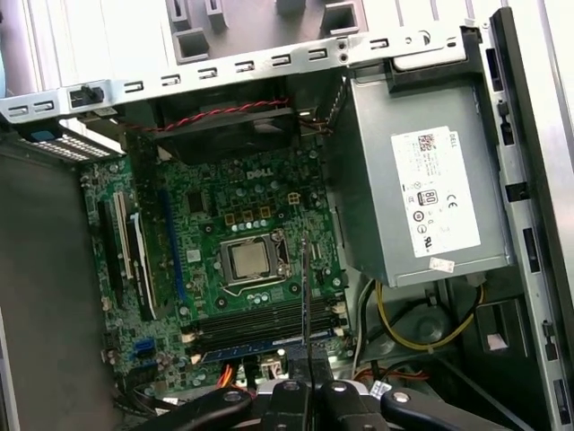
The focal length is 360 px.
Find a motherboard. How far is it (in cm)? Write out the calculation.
Location: (198, 251)
Edges: (97, 273), (336, 244)
Apparent size = √((336 - 97)² + (273 - 244)²) = 241 px
True size ≈ 24.3 cm
Depth = focal length · true size / apparent size = 360 · 24.3 / 241 = 36.3 cm
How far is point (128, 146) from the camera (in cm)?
29.5
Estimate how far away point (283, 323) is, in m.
0.353
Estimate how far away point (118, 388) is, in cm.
33.1
